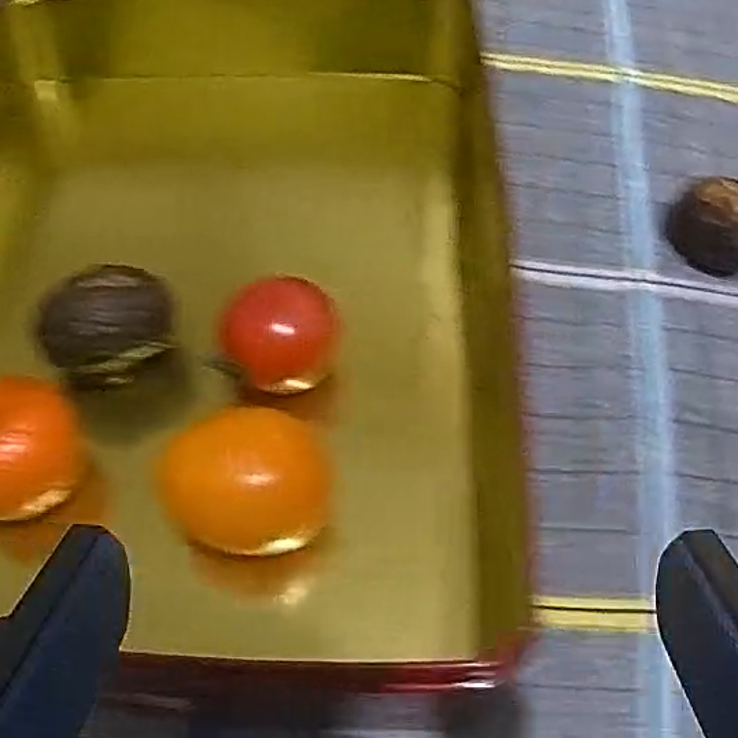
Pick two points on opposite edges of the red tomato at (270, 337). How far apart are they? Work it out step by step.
Physical span ~ 3.2 cm
Opposite edges: (217, 337), (339, 337)
Span in pixels = 339 - 217 = 122 px
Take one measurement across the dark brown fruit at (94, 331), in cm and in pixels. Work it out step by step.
Physical span ~ 3.9 cm
Opposite edges: (42, 353), (173, 298)
Span in pixels = sqrt((173 - 42)**2 + (353 - 298)**2) = 142 px
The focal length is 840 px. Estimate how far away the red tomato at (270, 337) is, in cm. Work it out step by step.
Distance from the camera = focal length * physical span / span in pixels = 840 * 3.2 / 122 = 22.0 cm
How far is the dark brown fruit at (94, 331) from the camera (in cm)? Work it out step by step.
Distance from the camera = focal length * physical span / span in pixels = 840 * 3.9 / 142 = 23.1 cm
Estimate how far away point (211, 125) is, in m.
0.302
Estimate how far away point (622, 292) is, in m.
0.260
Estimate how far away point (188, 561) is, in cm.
20.0
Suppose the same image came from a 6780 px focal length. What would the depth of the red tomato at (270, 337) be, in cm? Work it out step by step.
Distance from the camera = focal length * physical span / span in pixels = 6780 * 3.2 / 122 = 177.8 cm
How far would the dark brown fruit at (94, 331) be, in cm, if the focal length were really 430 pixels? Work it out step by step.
Distance from the camera = focal length * physical span / span in pixels = 430 * 3.9 / 142 = 11.8 cm
